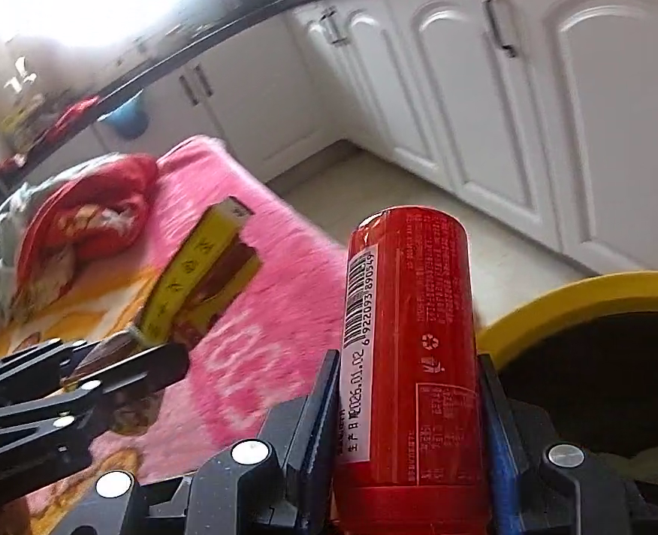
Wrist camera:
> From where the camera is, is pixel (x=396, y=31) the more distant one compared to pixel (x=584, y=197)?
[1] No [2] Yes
2
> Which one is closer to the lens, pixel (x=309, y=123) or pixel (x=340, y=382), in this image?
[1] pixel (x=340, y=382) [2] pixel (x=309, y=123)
1
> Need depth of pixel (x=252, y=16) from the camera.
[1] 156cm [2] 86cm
1
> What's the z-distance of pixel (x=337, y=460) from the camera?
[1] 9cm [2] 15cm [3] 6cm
1
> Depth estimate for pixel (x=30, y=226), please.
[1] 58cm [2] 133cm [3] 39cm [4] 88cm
1
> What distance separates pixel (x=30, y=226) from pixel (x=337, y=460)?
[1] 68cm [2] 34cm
1
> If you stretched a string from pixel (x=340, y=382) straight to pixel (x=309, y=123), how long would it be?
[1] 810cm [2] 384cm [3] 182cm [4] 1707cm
3
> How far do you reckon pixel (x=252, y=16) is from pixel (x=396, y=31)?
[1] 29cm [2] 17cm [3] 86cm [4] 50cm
3
